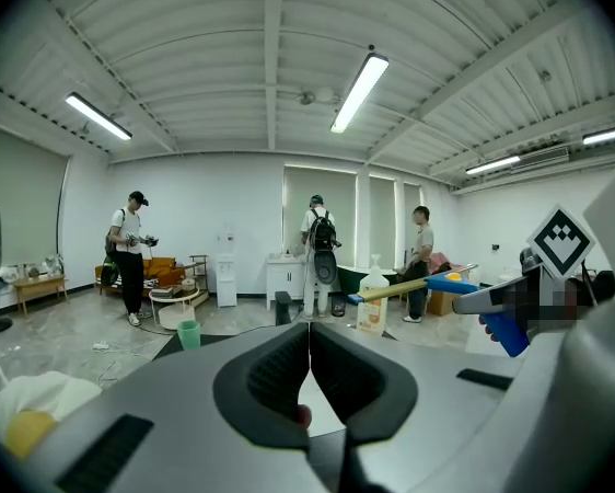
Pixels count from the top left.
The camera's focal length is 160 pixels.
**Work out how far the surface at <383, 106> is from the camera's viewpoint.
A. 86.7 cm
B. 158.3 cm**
B

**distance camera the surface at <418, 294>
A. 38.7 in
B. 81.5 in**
B

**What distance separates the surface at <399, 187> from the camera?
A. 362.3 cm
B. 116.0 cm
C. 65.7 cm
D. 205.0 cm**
A

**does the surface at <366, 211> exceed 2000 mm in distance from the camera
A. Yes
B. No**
A

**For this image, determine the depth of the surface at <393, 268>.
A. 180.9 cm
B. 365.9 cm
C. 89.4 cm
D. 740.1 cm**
B

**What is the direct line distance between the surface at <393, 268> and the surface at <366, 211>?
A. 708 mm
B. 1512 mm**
B

